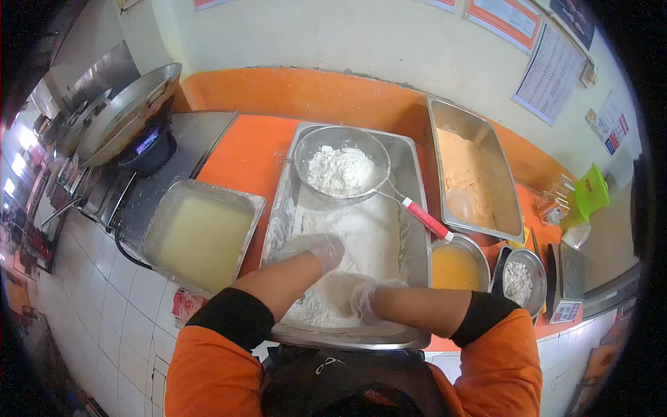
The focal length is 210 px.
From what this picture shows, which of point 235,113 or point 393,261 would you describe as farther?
point 235,113

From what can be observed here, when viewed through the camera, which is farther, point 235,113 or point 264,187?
point 235,113

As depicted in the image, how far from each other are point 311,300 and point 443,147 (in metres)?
0.711

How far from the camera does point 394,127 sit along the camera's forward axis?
0.909m

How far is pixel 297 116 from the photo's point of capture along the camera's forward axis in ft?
3.221

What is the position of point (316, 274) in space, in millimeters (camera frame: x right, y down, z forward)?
(-5, 115, 358)

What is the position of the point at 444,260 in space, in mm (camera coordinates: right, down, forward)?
(333, 143, 491)

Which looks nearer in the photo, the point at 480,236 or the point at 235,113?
the point at 480,236

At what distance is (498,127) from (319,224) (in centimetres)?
81.8

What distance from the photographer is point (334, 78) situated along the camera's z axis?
74.0cm

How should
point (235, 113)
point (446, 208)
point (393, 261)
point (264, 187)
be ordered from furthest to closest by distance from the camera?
point (235, 113)
point (264, 187)
point (393, 261)
point (446, 208)

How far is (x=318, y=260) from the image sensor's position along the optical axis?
0.372 metres

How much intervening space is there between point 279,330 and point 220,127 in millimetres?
808

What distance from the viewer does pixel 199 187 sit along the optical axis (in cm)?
50.5

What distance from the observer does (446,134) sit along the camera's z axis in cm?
72.5

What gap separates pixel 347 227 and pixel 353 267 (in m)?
0.103

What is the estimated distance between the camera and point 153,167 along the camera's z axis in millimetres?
638

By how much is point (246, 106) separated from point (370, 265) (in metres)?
0.944

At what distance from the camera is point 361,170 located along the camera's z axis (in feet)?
1.634

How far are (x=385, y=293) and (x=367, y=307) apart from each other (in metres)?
0.039

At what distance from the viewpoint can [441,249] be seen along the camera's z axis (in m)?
0.494

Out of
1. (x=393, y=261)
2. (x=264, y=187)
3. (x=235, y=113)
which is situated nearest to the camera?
(x=393, y=261)

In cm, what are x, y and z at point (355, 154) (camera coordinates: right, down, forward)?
(9.3, -14.0, 55.1)
